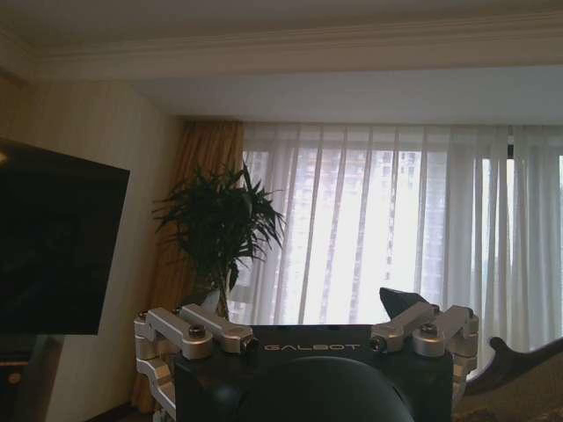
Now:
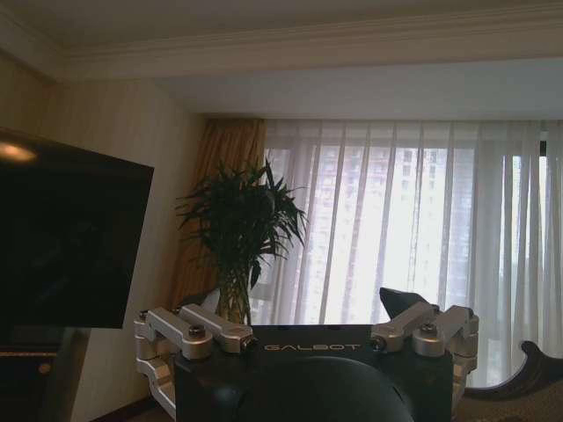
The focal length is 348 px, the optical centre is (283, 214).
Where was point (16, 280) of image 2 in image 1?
out of view
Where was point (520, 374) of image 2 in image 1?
[489, 368]
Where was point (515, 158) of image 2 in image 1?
[484, 161]
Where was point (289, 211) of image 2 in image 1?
[267, 213]
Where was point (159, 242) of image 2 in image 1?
[136, 245]
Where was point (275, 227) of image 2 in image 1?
[253, 229]
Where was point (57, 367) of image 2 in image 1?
[28, 376]
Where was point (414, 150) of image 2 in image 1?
[391, 153]
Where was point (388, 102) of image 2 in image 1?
[363, 106]
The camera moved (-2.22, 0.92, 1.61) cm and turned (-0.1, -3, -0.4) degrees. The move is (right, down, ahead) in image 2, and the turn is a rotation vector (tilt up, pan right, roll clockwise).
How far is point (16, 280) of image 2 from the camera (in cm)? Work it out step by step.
Same point in image 1: out of view, so can't triangulate
Depth by eye ~ 164.0 cm
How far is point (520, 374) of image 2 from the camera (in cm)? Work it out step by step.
Same point in image 1: (489, 368)
Lens distortion: small
Without the rotation = (489, 368) rotated by (0.1, 3, 0.4) degrees = (513, 374)
Parallax in x = 513 - 520 = -7 px, too small to triangulate
Depth by eye ~ 156.4 cm
